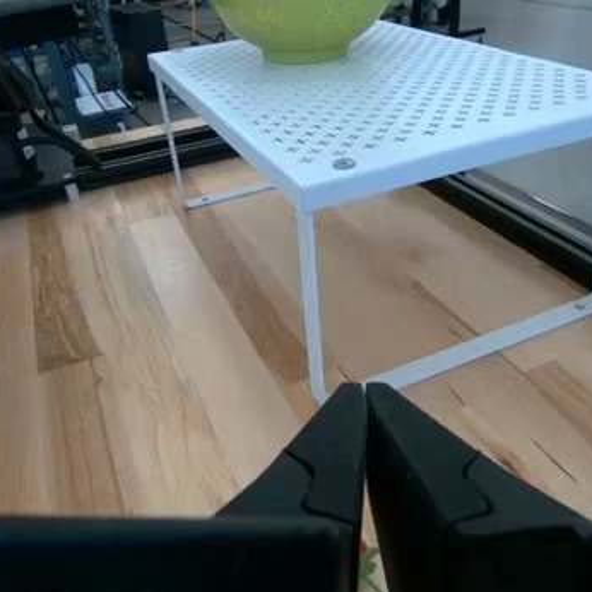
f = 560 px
the green bowl located at (301, 31) distance (gripper tips) (centimeters) = 33.4
